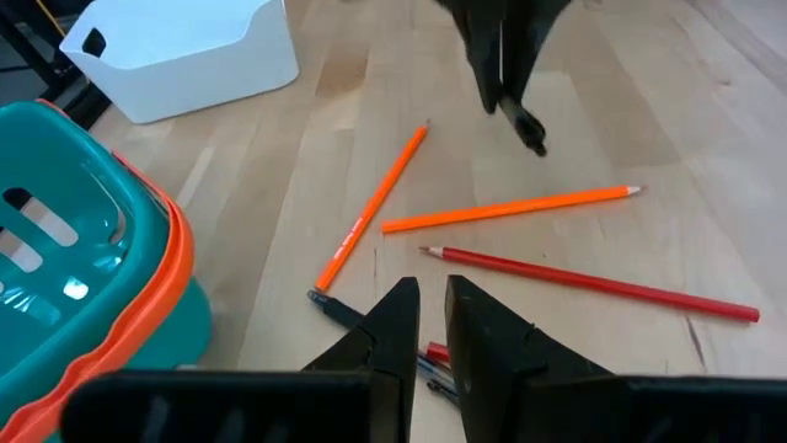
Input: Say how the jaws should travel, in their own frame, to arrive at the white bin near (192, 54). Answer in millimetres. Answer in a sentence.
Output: The hand-frame displacement from the fingertips to the white bin near (192, 54) is 196 mm to the left, 79 mm up and 290 mm forward.
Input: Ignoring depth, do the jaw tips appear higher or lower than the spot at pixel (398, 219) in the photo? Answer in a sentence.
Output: In the photo, the jaw tips appear lower than the spot at pixel (398, 219).
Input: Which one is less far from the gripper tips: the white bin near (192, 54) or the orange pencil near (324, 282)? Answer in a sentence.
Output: Pretty sure it's the orange pencil.
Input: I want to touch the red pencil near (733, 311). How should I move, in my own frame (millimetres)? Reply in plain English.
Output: About 156 mm to the right, 51 mm down and 73 mm forward.
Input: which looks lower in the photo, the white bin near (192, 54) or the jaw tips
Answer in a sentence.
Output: The jaw tips are lower in the photo.
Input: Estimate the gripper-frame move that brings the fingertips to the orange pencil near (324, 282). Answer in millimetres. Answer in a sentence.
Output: In the end effector's own frame, reaching the orange pencil near (324, 282) takes a move of 55 mm to the left, 59 mm down and 119 mm forward.
